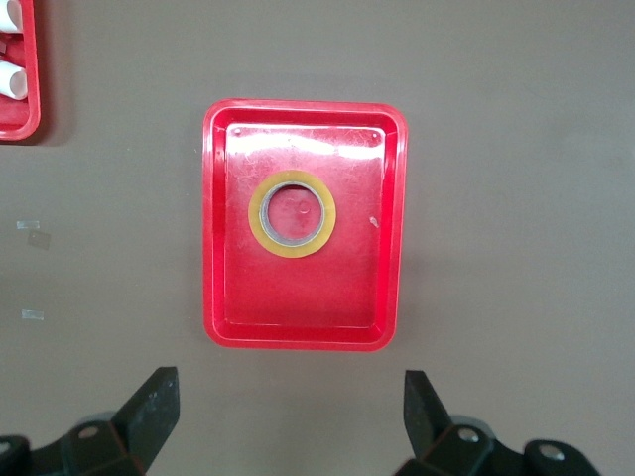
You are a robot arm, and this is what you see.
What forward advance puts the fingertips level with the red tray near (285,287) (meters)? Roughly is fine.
0.38 meters
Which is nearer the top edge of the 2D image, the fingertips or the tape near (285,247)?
The tape near (285,247)
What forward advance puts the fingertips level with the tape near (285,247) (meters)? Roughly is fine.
0.33 meters
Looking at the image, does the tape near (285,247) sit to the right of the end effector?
No
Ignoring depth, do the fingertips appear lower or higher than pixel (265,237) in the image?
Lower
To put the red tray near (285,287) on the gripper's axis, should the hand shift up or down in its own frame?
Down
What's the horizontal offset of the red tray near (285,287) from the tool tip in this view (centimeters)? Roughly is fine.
Left: 4 centimeters
